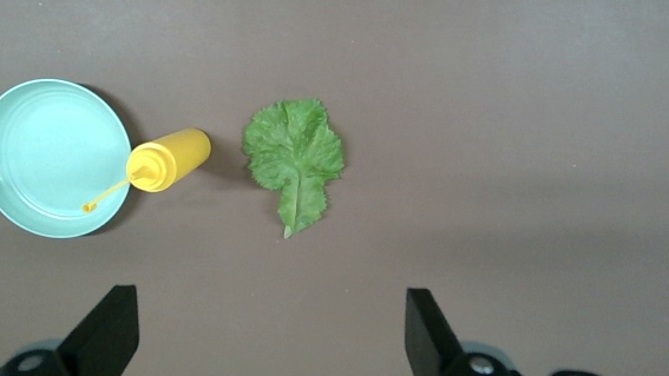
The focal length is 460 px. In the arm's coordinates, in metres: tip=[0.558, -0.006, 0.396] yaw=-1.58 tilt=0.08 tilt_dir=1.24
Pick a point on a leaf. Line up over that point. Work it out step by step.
Leaf: pixel (294, 149)
Where the gripper would land: (317, 153)
Offset right in the picture ≈ -0.027 m
Offset up in the picture ≈ 0.005 m
Picture right, in the arm's axes = (cos(yaw), sin(yaw)) = (cos(-1.58), sin(-1.58)) = (-0.009, -1.000)
Picture up, in the arm's axes = (-sin(yaw), cos(yaw)) = (1.000, -0.009)
Move = offset right * picture right + offset up * picture up = -0.027 * (-0.009, -1.000) + 0.005 * (1.000, -0.009) = (0.005, 0.027) m
New position = tip + move = (0.558, -0.006) + (0.005, 0.027) = (0.563, 0.021) m
Length of the move = sqrt(0.005^2 + 0.027^2) = 0.027 m
Lined up before moving (within 0.02 m)? 0.027 >= 0.02, so no
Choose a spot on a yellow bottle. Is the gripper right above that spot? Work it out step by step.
Yellow bottle: pixel (157, 163)
Where the gripper would land: (317, 153)
Offset right in the picture ≈ -0.141 m
Offset up in the picture ≈ 0.011 m (as if seen from straight overhead; perspective puts the point's pixel below the landing spot)
Picture right, in the arm's axes = (cos(yaw), sin(yaw)) = (cos(-1.58), sin(-1.58)) = (-0.009, -1.000)
Picture up, in the arm's axes = (-sin(yaw), cos(yaw)) = (1.000, -0.009)
Move = offset right * picture right + offset up * picture up = -0.141 * (-0.009, -1.000) + 0.011 * (1.000, -0.009) = (0.012, 0.141) m
New position = tip + move = (0.558, -0.006) + (0.012, 0.141) = (0.570, 0.135) m
Length of the move = sqrt(0.012^2 + 0.141^2) = 0.142 m
Lined up (within 0.02 m)? 0.142 >= 0.02, so no
